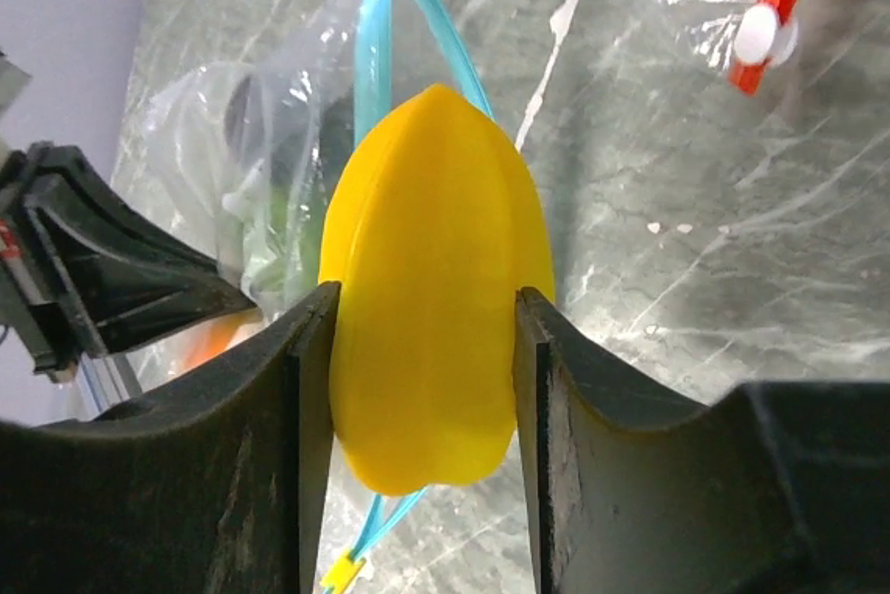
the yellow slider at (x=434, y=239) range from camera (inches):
5.3
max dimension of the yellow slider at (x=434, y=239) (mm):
88
